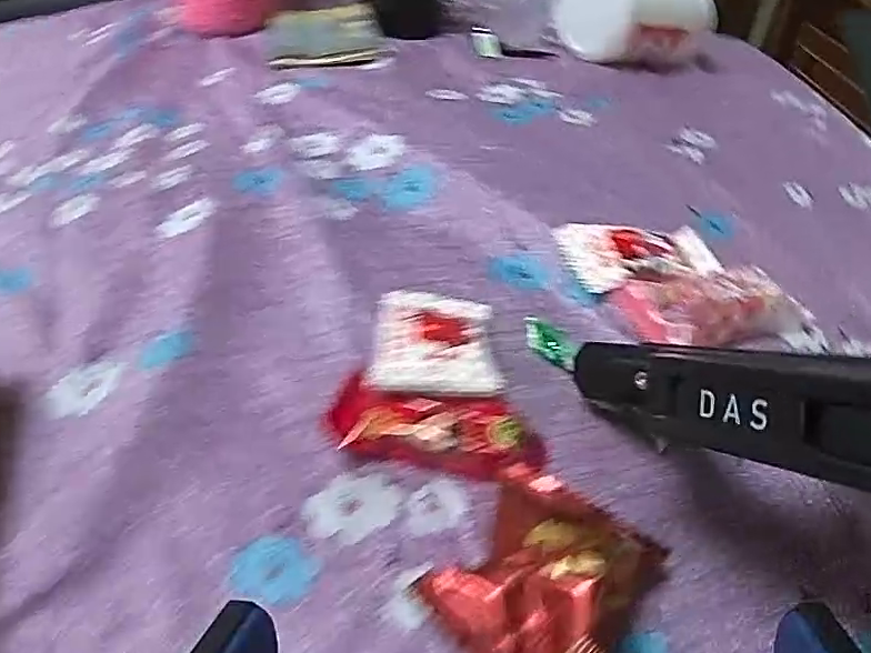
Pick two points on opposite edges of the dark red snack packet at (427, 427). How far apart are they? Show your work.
Real span ≈ 6.7 cm
Opposite edges: (329, 410), (542, 447)
Span in the image = √((542 - 329)² + (447 - 410)²) = 216 px
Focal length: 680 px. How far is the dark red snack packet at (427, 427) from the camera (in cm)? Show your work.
Distance from the camera = focal length · real span / span in the image = 680 · 6.7 / 216 = 21.1 cm
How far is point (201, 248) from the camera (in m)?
0.25
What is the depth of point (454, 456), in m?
0.20
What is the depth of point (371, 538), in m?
0.19
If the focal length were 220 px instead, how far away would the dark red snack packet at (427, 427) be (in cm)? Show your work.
Distance from the camera = focal length · real span / span in the image = 220 · 6.7 / 216 = 6.8 cm
